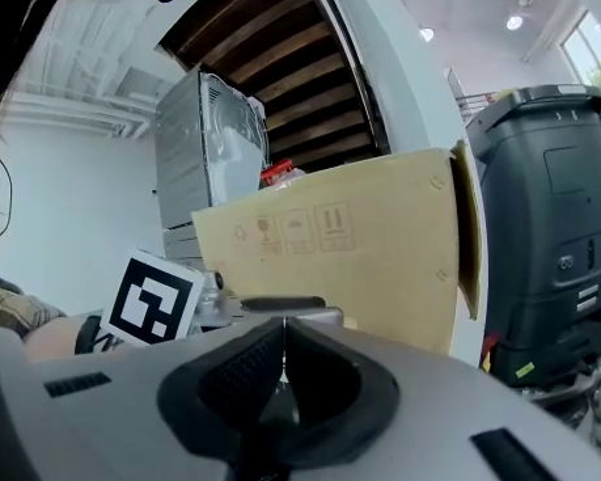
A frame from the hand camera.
The depth of the spot at x=145, y=195 is 1974 mm.
Looking through the camera, the spot at x=362, y=151 is about 1948 mm away.
Measured from the camera, the spot at x=398, y=215 is 233 mm away.
The z-distance from the camera to the spot at x=403, y=287 is 255 mm.
The vector from the spot at x=362, y=151 to the spot at x=403, y=287 has a length of 2041 mm.
Of the spot at x=110, y=184 and the spot at x=407, y=337, the shallower in depth is the spot at x=407, y=337.
The camera sees the spot at x=392, y=248 at a depth of 247 mm.
